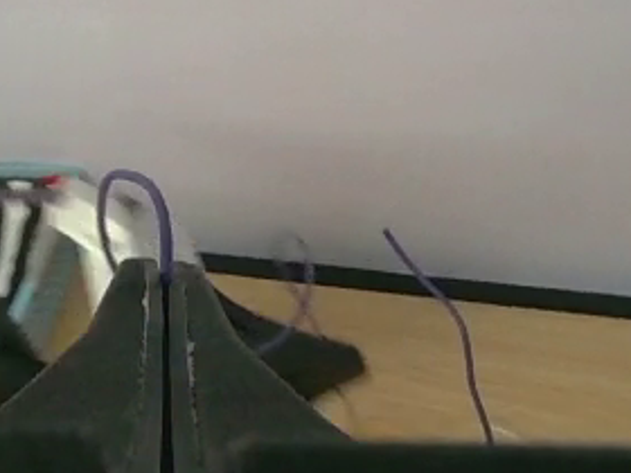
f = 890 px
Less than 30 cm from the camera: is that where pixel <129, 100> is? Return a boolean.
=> false
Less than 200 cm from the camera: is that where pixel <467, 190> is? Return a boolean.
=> true
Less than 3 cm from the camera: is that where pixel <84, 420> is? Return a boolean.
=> false
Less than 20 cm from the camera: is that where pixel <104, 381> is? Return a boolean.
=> true
